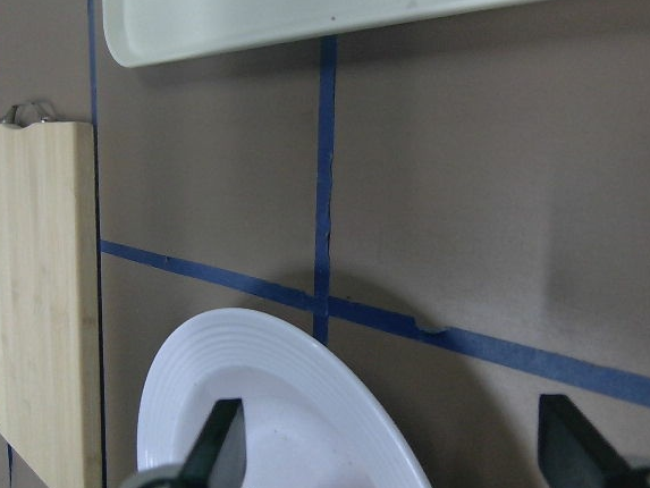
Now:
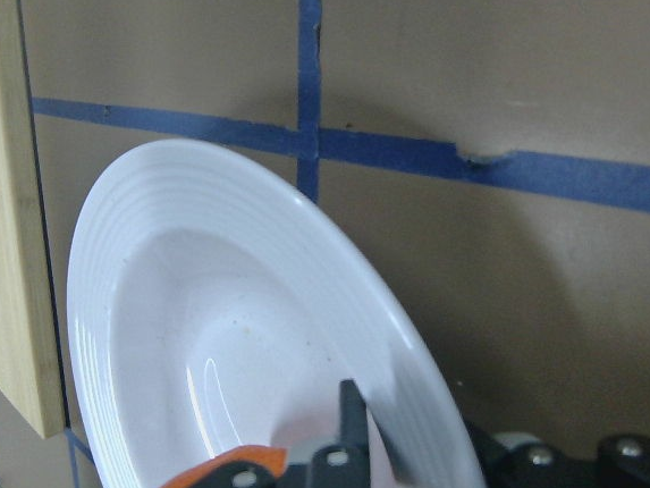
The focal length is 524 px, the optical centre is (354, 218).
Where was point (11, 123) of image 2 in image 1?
[83, 259]
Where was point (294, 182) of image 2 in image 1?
[311, 329]
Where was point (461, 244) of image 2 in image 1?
[420, 381]
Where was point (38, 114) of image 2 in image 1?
[104, 253]
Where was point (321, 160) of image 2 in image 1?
[330, 317]
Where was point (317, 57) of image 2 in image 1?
[327, 251]
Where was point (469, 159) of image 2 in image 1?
[422, 329]
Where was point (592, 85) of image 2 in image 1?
[486, 295]
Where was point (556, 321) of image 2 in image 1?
[478, 433]
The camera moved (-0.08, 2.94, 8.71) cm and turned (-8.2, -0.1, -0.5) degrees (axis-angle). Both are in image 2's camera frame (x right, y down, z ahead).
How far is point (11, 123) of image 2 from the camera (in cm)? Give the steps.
Match in image 1: (83, 259)
Lens distortion: small
With the camera's turn undone = (83, 259) rotated by (8.2, 0.1, 0.5) degrees = (84, 182)
Disparity in x = 84 − 11 = 73 px
Pixels from centre = 84 − 354 = -270 px
Depth = (focal length × move right − pixels from centre × move ahead) ÷ disparity = (524 × (-0.08) − (-270) × 8.71) ÷ 73 = (-41.92 − (-2351.7)) ÷ 73 = 2309.78 ÷ 73 = 31.6 cm
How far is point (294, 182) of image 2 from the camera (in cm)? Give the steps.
Match in image 1: (311, 329)
Lens distortion: small
With the camera's turn undone = (311, 329) rotated by (8.2, 0.1, 0.5) degrees = (312, 252)
Disparity in y = 252 − 182 = 70 px
Pixels from centre = 252 − 218 = 34 px
Depth = (focal length × move down − pixels from centre × move ahead) ÷ disparity = (524 × 2.94 − 34 × 8.71) ÷ 70 = (1540.56 − 296.14) ÷ 70 = 1244.42 ÷ 70 = 17.8 cm
